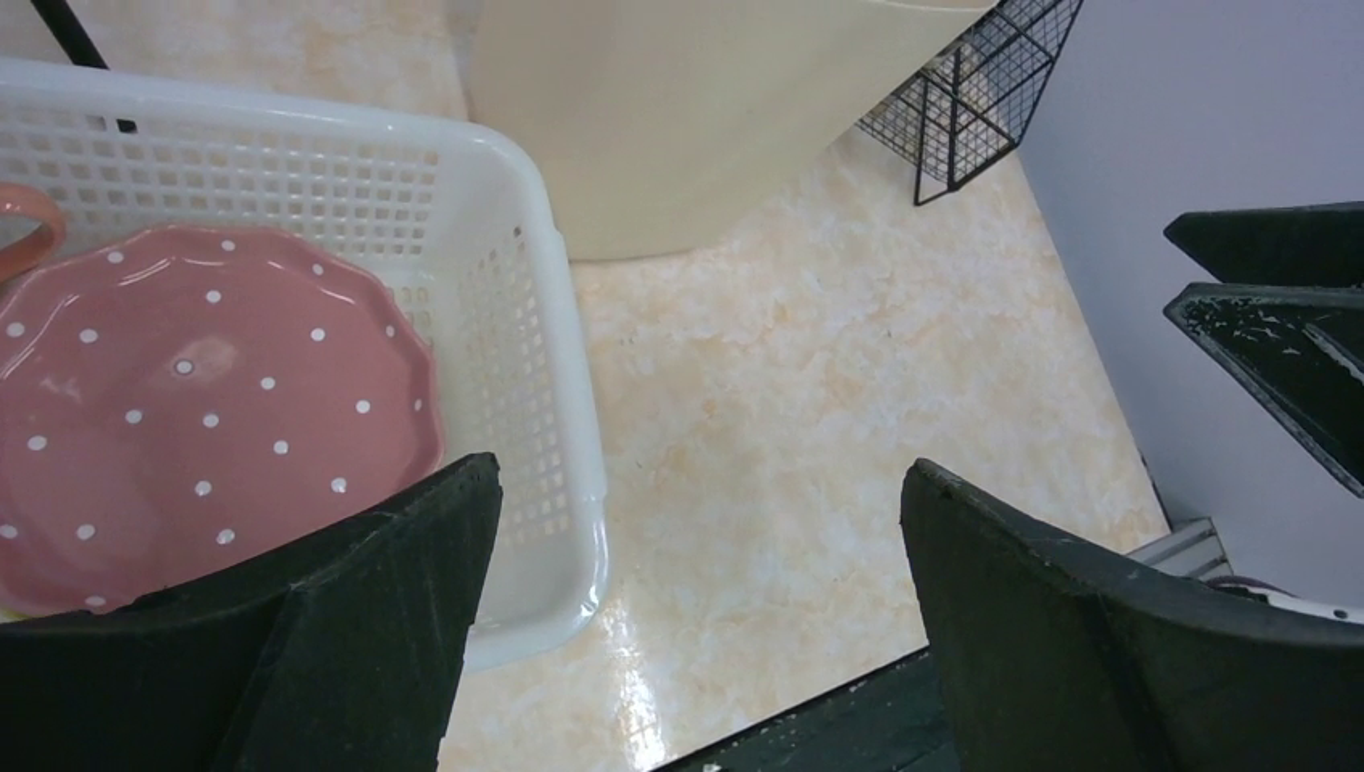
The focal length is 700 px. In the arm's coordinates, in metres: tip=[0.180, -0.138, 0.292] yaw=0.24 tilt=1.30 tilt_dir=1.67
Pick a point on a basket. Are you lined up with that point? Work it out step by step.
Basket: pixel (409, 192)
Going straight down, the gripper lands at: (456, 595)
Offset right in the image ~ -0.065 m
Offset up in the image ~ 0.199 m
Image right, in the arm's axes = (cos(yaw), sin(yaw)) = (cos(0.24), sin(0.24)) = (0.971, 0.238)
Image up, in the arm's axes = (-sin(yaw), cos(yaw)) = (-0.238, 0.971)
Move = offset right * image right + offset up * image up = -0.065 * (0.971, 0.238) + 0.199 * (-0.238, 0.971) = (-0.110, 0.178) m
Target = tip + move = (0.180, -0.138) + (-0.110, 0.178) = (0.070, 0.040) m
Distance to move = sqrt((-0.110)**2 + 0.178**2) = 0.209 m
Lined up (within 0.02 m)? 0.209 >= 0.02, so no
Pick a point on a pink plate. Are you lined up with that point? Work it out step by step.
Pink plate: pixel (219, 417)
Going straight down, the gripper lands at: (456, 595)
Offset right in the image ~ -0.126 m
Offset up in the image ~ 0.071 m
Image right, in the arm's axes = (cos(yaw), sin(yaw)) = (cos(0.24), sin(0.24)) = (0.971, 0.238)
Image up, in the arm's axes = (-sin(yaw), cos(yaw)) = (-0.238, 0.971)
Move = offset right * image right + offset up * image up = -0.126 * (0.971, 0.238) + 0.071 * (-0.238, 0.971) = (-0.139, 0.039) m
Target = tip + move = (0.180, -0.138) + (-0.139, 0.039) = (0.041, -0.099) m
Distance to move = sqrt((-0.139)**2 + 0.039**2) = 0.144 m
Lined up (within 0.02 m)? 0.144 >= 0.02, so no
